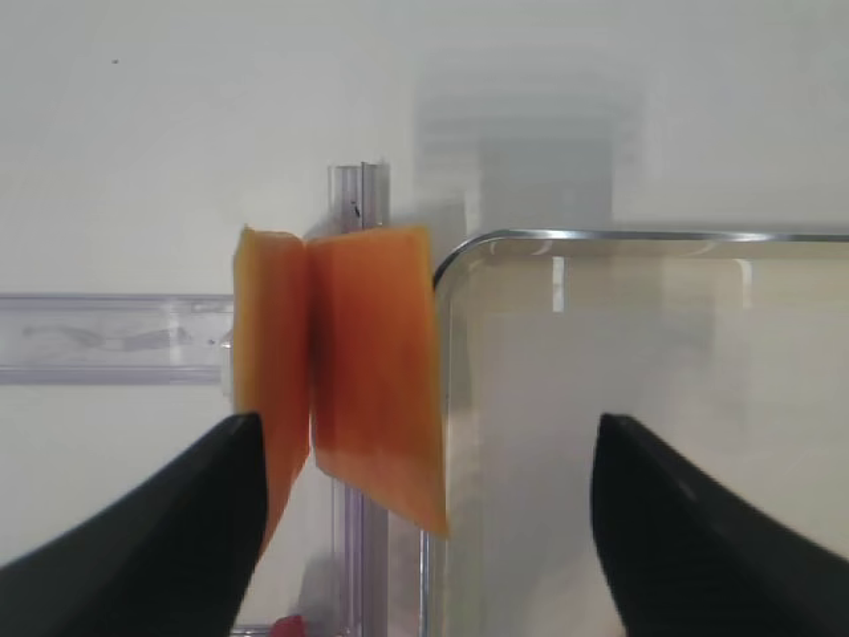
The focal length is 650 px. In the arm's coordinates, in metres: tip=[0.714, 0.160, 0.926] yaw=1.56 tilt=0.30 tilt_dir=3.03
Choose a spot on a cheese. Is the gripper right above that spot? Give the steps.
Cheese: at (346, 358)
Spot straight below the gripper: (422, 384)
Offset right in the picture ≈ -0.022 m
Offset up in the picture ≈ 0.001 m
Picture right, in the arm's axes = (cos(yaw), sin(yaw)) = (cos(1.56), sin(1.56)) = (0.011, 1.000)
Picture up, in the arm's axes = (-sin(yaw), cos(yaw)) = (-1.000, 0.011)
Move = offset right * picture right + offset up * picture up = -0.022 * (0.011, 1.000) + 0.001 * (-1.000, 0.011) = (-0.001, -0.022) m
Goal = tip + move = (0.714, 0.160) + (-0.001, -0.022) = (0.713, 0.138) m
Distance to move = sqrt((-0.001)^2 + (-0.022)^2) = 0.022 m
Lined up (within 0.02 m)? 0.022 >= 0.02, so no
